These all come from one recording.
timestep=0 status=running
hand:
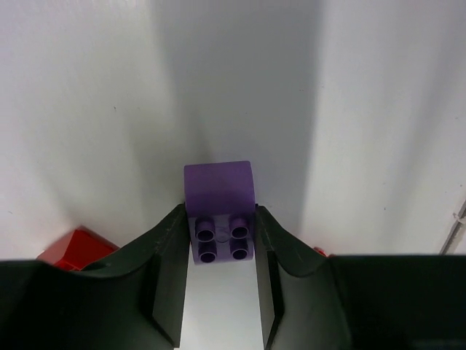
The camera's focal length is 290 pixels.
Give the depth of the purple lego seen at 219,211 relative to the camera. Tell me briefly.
About 0.129 metres from the camera.
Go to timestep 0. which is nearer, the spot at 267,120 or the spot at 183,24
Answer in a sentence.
I'd say the spot at 183,24.
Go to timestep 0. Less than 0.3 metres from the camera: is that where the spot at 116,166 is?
yes
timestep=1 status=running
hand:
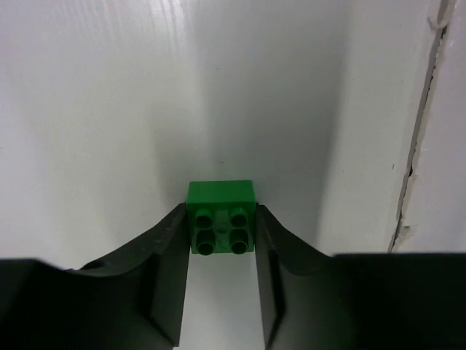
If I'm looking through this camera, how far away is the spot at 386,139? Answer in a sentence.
The depth is 0.137 metres.
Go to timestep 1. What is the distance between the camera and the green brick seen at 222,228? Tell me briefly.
About 0.137 metres.
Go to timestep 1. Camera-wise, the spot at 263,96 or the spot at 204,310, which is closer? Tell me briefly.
the spot at 263,96
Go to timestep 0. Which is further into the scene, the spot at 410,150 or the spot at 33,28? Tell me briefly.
The spot at 410,150, I'd say.
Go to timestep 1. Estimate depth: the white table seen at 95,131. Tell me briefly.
0.129 metres from the camera.
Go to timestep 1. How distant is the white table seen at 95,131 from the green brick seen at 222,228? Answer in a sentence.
They're about 0.073 metres apart.
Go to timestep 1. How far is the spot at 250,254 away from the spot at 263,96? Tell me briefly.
Looks like 0.093 metres.
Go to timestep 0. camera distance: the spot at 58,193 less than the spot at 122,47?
no
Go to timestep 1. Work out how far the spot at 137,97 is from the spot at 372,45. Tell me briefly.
Just about 0.101 metres.
